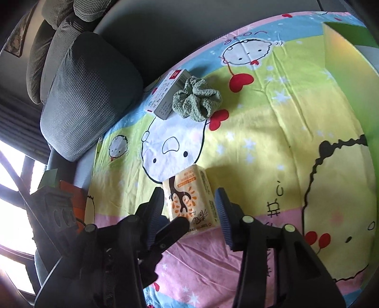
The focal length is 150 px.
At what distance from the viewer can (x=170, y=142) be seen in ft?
0.733

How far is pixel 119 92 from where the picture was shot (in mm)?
346

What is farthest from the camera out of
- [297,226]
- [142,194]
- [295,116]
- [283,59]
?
[142,194]

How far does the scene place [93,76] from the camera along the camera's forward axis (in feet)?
0.941

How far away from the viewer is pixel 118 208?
0.265 metres

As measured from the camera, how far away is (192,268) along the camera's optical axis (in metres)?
0.129

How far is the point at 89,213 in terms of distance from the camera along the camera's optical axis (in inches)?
12.36

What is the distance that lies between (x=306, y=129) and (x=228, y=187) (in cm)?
10.1

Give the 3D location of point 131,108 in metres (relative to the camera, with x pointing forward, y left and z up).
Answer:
(0.395, 0.179, 0.138)

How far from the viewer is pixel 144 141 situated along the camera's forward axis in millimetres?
275

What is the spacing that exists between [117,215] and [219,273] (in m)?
0.234

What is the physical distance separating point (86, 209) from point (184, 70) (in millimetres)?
450

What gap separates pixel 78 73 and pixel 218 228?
0.473m

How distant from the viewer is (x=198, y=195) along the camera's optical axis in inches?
5.31

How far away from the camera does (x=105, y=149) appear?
37.4 cm

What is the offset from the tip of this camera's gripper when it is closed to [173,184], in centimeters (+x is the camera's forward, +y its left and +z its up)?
(2.8, 2.0, 0.5)

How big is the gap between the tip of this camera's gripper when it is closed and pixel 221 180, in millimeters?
40

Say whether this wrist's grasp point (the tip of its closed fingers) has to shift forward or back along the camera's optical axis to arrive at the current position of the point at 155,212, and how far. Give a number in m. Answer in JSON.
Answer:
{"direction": "back", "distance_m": 0.041}

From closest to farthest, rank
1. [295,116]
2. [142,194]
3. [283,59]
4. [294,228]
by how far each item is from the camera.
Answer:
[294,228], [295,116], [283,59], [142,194]

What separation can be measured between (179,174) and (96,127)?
400mm

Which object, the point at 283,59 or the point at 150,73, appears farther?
the point at 150,73

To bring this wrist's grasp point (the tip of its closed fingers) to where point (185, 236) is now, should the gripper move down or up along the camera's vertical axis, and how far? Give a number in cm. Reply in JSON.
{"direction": "down", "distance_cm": 4.4}

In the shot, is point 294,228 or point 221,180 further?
point 221,180

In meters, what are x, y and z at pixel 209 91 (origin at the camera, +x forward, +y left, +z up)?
(0.176, -0.024, 0.083)

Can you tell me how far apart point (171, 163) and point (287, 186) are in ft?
0.506

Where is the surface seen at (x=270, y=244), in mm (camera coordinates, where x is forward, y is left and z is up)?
(64, -46, -52)

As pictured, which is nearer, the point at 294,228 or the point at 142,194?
the point at 294,228
